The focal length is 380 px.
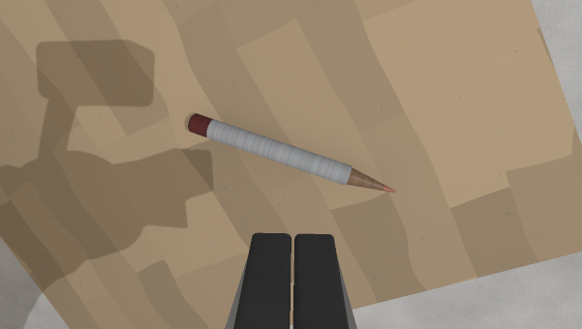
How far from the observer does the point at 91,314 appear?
297 millimetres

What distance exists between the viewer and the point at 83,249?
27.4 cm

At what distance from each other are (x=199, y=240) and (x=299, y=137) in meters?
0.10

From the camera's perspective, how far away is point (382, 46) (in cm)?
17.8

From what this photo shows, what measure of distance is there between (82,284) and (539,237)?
0.30 meters

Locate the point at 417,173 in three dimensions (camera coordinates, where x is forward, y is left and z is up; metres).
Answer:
(0.195, -0.066, -0.005)

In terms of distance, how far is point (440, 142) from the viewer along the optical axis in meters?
0.19

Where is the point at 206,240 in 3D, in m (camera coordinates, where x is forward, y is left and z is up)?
(0.244, 0.054, -0.049)

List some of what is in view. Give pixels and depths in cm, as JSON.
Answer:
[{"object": "pen", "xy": [282, 153], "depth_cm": 19.8}]

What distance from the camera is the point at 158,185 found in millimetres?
238

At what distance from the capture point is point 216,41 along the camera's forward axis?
7.71 inches

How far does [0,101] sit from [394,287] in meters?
0.27

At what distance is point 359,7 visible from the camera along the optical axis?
17.4cm

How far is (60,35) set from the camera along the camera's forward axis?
0.22 m
